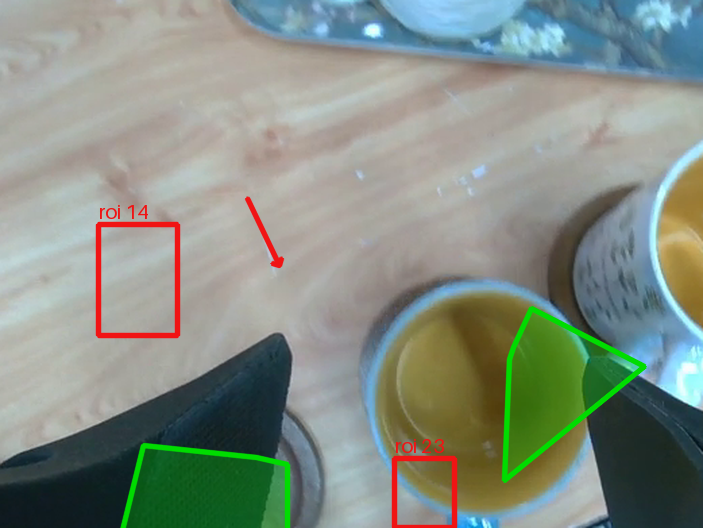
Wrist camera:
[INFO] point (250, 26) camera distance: 37 cm
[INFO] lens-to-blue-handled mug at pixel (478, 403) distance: 31 cm
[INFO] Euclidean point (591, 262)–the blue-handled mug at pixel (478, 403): 10 cm
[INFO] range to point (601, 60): 34 cm
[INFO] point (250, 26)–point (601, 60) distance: 21 cm
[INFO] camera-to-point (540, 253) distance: 33 cm
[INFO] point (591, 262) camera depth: 27 cm
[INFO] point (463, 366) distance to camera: 32 cm
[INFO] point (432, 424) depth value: 31 cm
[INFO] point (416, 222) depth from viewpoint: 34 cm
